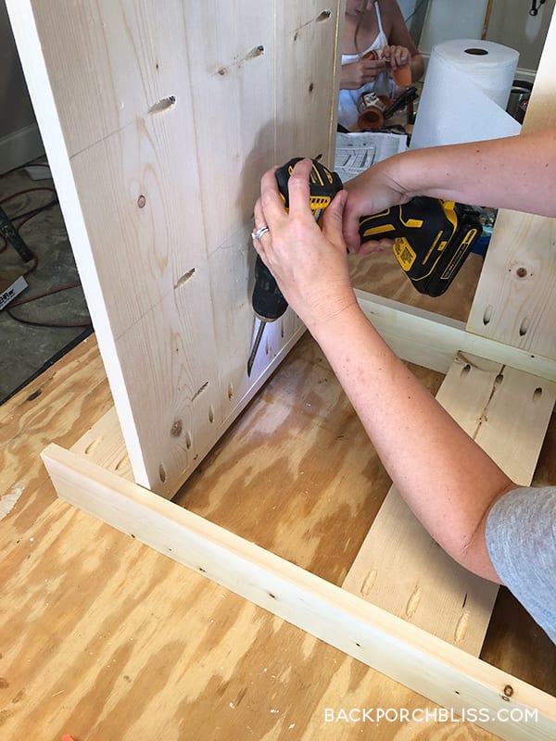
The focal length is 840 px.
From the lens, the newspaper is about 119.0cm away.
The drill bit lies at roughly 84.2cm from the camera.
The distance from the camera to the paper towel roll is 107.6cm.
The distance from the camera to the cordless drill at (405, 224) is 76.6cm.
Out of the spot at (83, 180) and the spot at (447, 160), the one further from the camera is the spot at (447, 160).
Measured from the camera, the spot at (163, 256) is 67.1cm away.
